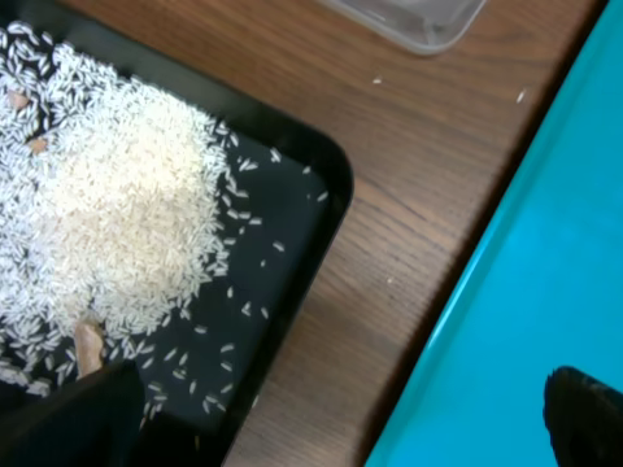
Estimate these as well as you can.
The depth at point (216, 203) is 0.22 m.
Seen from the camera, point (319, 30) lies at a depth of 0.23 m.
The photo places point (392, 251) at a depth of 0.23 m.
